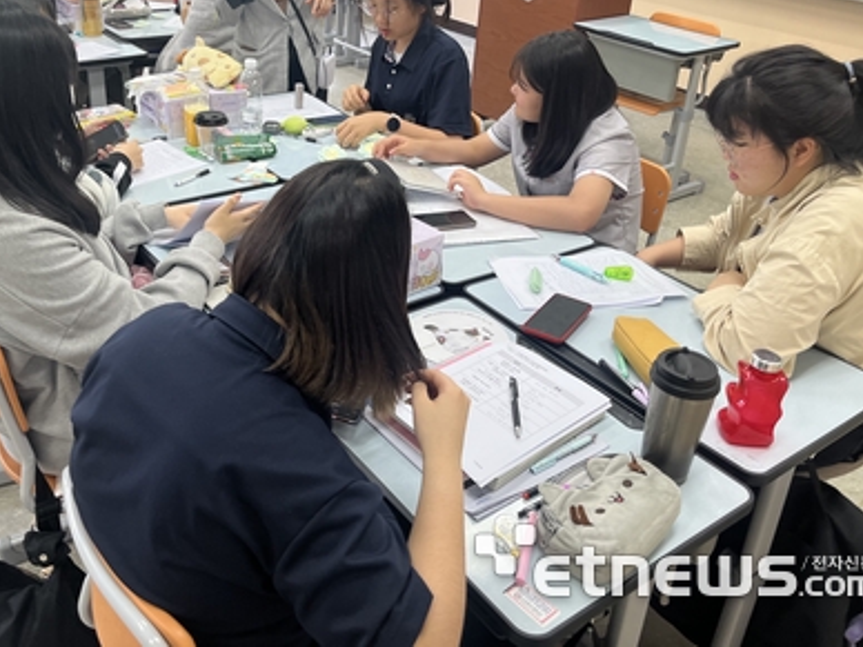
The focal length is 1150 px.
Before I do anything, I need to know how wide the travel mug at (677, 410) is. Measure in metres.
0.08m
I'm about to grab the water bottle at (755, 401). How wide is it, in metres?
0.08m
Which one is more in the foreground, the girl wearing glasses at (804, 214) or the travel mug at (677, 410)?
the travel mug
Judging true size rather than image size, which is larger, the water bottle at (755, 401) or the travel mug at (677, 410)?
the travel mug
